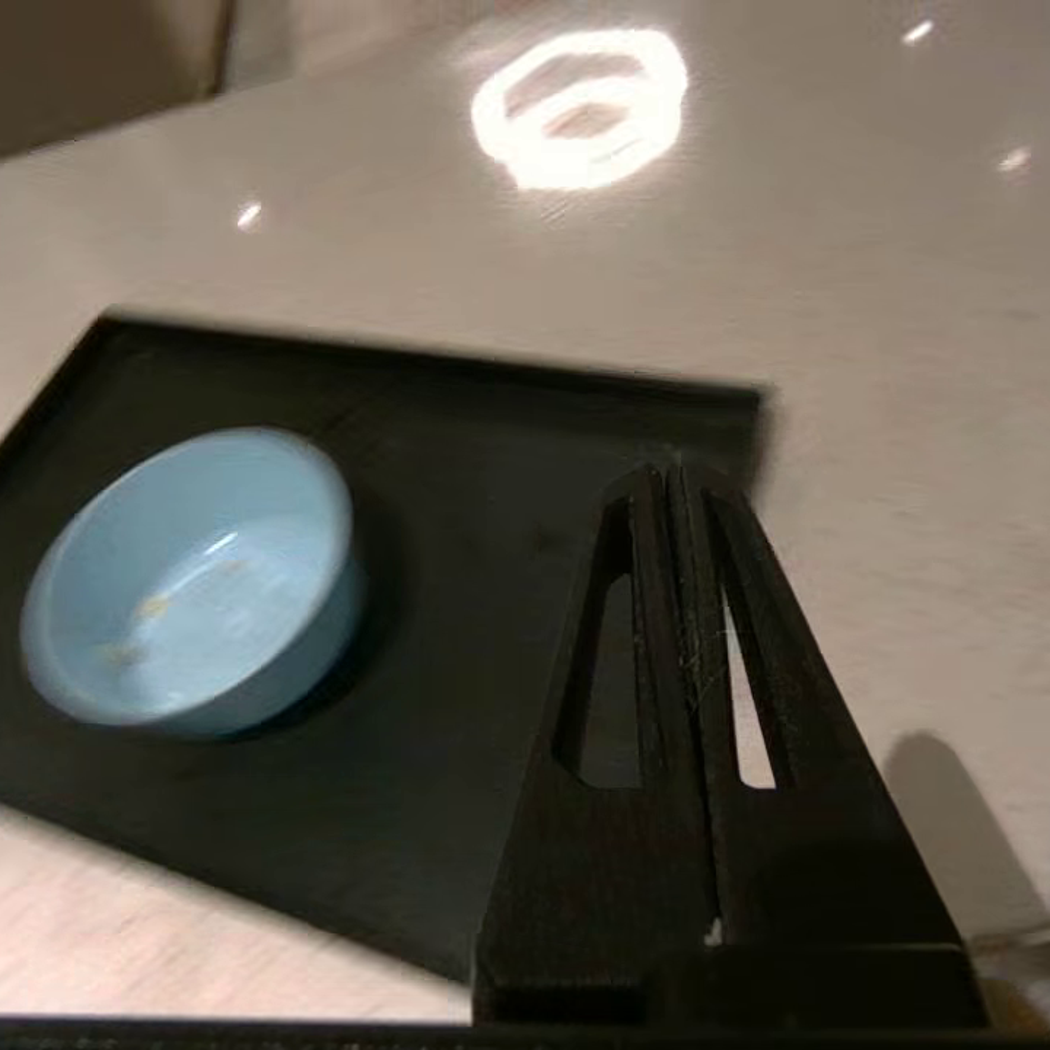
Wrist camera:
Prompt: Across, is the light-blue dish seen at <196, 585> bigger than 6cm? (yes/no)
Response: Yes.

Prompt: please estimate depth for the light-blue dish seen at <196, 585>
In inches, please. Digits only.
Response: 15.9

